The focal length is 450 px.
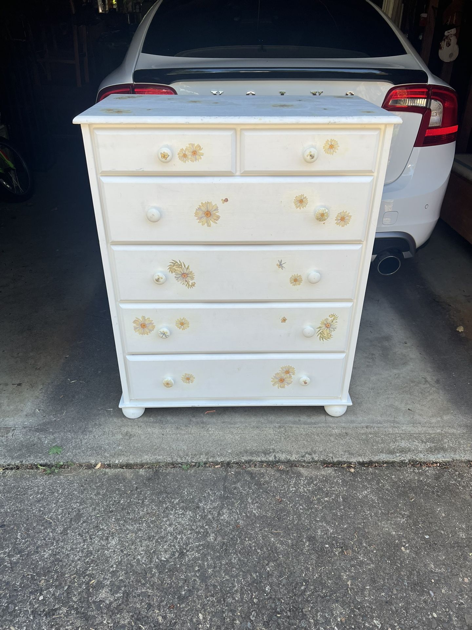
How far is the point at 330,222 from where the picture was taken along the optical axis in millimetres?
1741

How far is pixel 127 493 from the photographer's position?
1.84 metres

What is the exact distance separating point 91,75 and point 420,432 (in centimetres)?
850

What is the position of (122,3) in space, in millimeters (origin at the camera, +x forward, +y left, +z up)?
(10023, 2506, 6888)

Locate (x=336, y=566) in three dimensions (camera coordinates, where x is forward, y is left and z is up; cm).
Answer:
(160, -36, -89)

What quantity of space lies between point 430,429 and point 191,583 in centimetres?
130

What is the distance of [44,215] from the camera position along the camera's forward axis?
467 centimetres

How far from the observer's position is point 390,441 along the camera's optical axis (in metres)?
2.10

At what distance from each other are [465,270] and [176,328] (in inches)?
105

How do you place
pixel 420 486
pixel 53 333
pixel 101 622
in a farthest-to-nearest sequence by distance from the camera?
pixel 53 333 → pixel 420 486 → pixel 101 622

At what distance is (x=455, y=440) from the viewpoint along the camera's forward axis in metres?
2.10

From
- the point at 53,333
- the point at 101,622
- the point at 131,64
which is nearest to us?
the point at 101,622

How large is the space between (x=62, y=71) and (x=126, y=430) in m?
7.62

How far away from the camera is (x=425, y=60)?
4922mm

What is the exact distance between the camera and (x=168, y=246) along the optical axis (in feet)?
5.83

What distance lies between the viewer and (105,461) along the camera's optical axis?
78.0 inches

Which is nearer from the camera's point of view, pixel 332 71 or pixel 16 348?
pixel 332 71

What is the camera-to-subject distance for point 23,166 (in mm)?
5000

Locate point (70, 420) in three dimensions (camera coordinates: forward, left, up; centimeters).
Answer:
(220, 80, -51)

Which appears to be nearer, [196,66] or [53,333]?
[196,66]

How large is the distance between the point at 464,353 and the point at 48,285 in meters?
2.88

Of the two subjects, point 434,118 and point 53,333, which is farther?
point 53,333

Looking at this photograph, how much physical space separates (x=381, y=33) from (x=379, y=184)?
5.13ft
